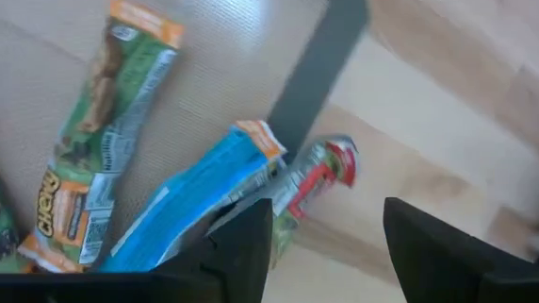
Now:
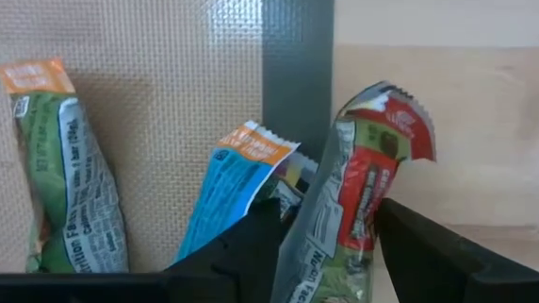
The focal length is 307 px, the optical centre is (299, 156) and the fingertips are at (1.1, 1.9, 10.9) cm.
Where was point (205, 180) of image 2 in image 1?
[222, 143]
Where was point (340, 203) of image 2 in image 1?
[298, 187]
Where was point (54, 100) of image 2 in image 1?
[158, 45]
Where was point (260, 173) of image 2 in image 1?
[260, 159]
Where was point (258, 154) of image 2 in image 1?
[261, 144]
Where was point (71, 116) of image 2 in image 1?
[166, 61]
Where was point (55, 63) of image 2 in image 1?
[177, 28]
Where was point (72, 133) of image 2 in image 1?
[159, 70]
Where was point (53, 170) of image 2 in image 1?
[133, 85]
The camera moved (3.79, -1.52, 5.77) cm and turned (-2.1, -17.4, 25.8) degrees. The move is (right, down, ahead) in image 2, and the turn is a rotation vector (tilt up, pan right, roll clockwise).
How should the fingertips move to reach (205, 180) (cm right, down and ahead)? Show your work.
In image 1: (222, 143)
Lens distortion: small
With the camera's turn undone = (222, 143) rotated by (2.1, 17.4, -25.8) degrees = (313, 146)
Parallax in x = 313 - 205 = 108 px
Pixels from centre = 313 - 299 = 14 px
Depth = (focal length × move right - pixels from centre × move ahead) / parallax = (307 × 3.79 - 14 × 5.77) / 108 = (1163.53 - 80.78) / 108 = 1082.75 / 108 = 10.0 cm
Right of the camera = (x - centre x) × depth / focal length = (205 - 299) × 10.0 / 307 = -3.1 cm
Down from the camera = (y - centre y) × depth / focal length = (180 - 156) × 10.0 / 307 = 0.8 cm
From the fingertips = (right, down, depth) - fingertips = (-3.1, 0.8, 10.0) - (1.1, 1.9, 10.9) = (-4.2, -1.1, -0.9) cm
Between the fingers? maybe
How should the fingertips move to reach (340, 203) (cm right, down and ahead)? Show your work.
In image 1: (298, 187)
Lens distortion: small
With the camera's turn undone = (298, 187) rotated by (2.1, 17.4, -25.8) degrees = (403, 153)
Parallax in x = 403 - 340 = 63 px
Pixels from centre = 403 - 299 = 104 px
Depth = (focal length × move right - pixels from centre × move ahead) / parallax = (307 × 3.79 - 104 × 5.77) / 63 = (1163.53 - 600.08) / 63 = 563.45 / 63 = 8.9 cm
Right of the camera = (x - centre x) × depth / focal length = (340 - 299) × 8.9 / 307 = 1.2 cm
Down from the camera = (y - centre y) × depth / focal length = (203 - 156) × 8.9 / 307 = 1.4 cm
From the fingertips = (right, down, depth) - fingertips = (1.2, 1.4, 8.9) - (1.1, 1.9, 10.9) = (0.1, -0.5, -2.0) cm
Between the fingers? maybe
